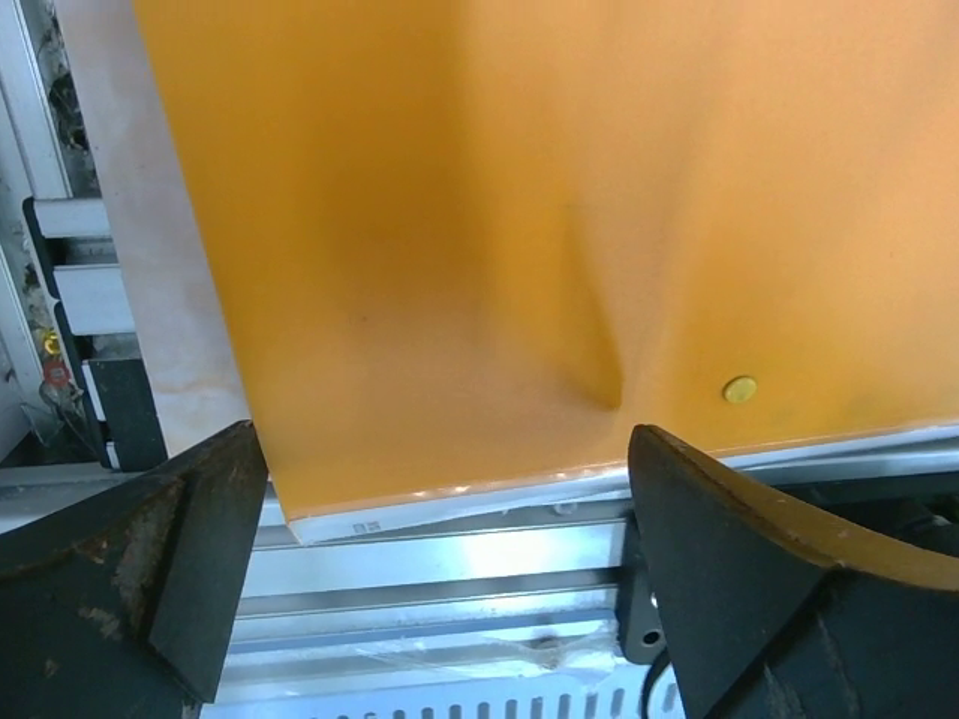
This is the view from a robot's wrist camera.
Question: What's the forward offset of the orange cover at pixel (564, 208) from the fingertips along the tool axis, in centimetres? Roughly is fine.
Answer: Still 2 cm.

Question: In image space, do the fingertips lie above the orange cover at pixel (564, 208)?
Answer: No.

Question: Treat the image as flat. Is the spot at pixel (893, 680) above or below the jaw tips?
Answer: In the image, the spot at pixel (893, 680) is below the jaw tips.

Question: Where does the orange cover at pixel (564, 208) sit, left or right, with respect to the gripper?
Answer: Right, that's it.

